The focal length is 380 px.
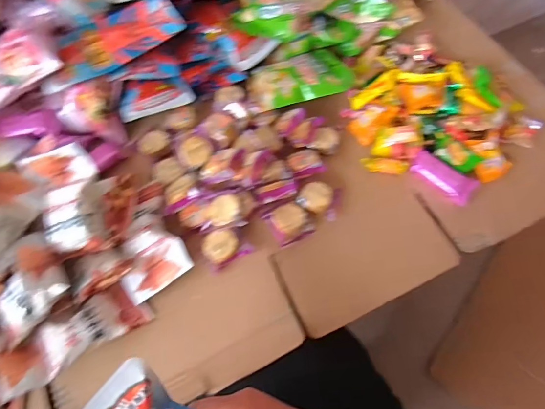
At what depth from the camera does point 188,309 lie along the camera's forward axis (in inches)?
18.87

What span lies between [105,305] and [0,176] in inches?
7.11

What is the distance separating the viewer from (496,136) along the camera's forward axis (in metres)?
0.511

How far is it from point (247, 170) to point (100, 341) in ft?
0.828

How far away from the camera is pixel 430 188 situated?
0.510m

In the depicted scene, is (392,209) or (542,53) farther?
(542,53)

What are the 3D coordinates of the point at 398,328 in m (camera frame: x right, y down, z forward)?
(0.313, 0.303, 0.925)

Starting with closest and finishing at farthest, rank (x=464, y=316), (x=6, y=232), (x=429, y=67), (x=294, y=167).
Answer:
1. (x=6, y=232)
2. (x=294, y=167)
3. (x=429, y=67)
4. (x=464, y=316)

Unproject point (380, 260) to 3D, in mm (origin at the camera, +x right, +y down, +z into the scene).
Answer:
(158, 80, 540)

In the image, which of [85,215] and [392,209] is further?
[392,209]

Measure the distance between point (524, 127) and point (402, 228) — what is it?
244 millimetres

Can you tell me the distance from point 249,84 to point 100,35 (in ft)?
0.729

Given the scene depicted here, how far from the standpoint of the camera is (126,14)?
1.825 ft

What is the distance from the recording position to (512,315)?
877 millimetres

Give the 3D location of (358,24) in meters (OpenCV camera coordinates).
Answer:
(0.144, -0.299, 0.602)

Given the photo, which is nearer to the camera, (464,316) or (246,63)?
(246,63)

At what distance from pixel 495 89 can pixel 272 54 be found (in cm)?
35.3

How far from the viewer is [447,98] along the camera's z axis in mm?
544

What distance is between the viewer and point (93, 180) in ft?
1.440

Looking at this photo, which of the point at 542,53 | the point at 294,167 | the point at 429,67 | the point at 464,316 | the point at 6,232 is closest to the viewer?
the point at 6,232

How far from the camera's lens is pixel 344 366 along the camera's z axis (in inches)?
20.68

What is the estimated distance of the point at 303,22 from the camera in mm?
567

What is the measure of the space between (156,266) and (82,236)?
8.9 centimetres
